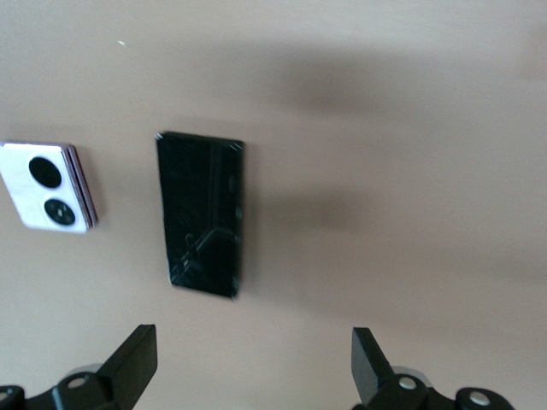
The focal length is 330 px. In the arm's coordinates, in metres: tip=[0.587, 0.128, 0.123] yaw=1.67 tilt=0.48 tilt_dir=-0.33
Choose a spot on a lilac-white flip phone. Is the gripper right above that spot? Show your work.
Lilac-white flip phone: pixel (48, 186)
Where the gripper would land: (296, 205)
Offset right in the picture ≈ -0.230 m
Offset up in the picture ≈ 0.006 m
Picture right, in the arm's axes = (cos(yaw), sin(yaw)) = (cos(1.67), sin(1.67)) = (-0.099, 0.995)
Picture up, in the arm's axes = (-sin(yaw), cos(yaw)) = (-0.995, -0.099)
Move = offset right × picture right + offset up × picture up = -0.230 × (-0.099, 0.995) + 0.006 × (-0.995, -0.099) = (0.017, -0.229) m
Goal = tip + move = (0.587, 0.128) + (0.017, -0.229) = (0.604, -0.101) m
Distance to move = √(0.017² + (-0.229)²) = 0.230 m
Lined up (within 0.02 m)? 0.230 ≥ 0.02, so no
